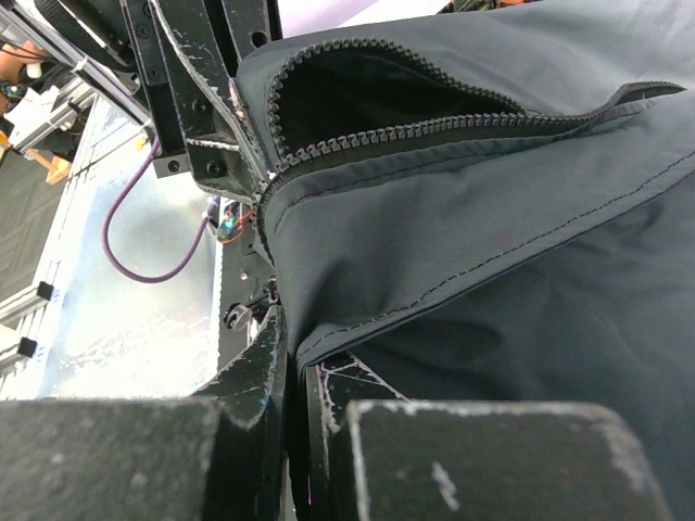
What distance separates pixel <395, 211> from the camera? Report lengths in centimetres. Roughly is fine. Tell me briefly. Seen from the camera, pixel <395, 211> lies at a depth of 14 centimetres.
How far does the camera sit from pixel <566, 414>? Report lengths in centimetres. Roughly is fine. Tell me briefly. Pixel <566, 414> appears at a camera distance of 4 centimetres.
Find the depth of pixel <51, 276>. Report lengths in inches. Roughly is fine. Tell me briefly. The distance between the lens and pixel <51, 276> is 31 inches.
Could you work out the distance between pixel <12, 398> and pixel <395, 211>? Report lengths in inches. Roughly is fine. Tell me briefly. The actual distance between pixel <12, 398> and pixel <395, 211> is close to 30 inches.
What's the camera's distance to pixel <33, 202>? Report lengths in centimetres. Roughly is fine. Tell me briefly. Looking through the camera, pixel <33, 202> is about 317 centimetres away.
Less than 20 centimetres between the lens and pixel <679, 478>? no
